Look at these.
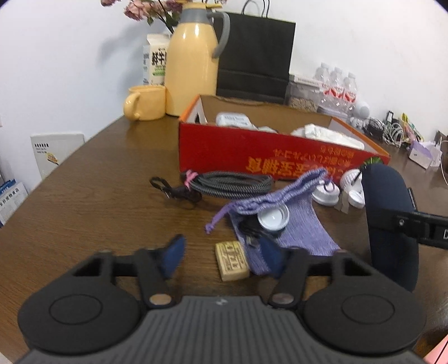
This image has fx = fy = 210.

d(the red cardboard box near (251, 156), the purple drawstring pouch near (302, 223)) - 104 millimetres
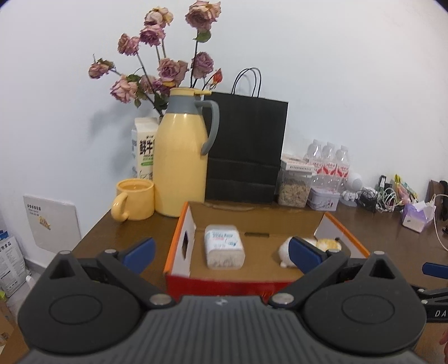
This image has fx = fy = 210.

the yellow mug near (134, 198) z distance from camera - 452 millimetres
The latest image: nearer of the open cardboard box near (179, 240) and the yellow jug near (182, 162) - the open cardboard box
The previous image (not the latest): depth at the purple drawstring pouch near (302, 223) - 205 millimetres
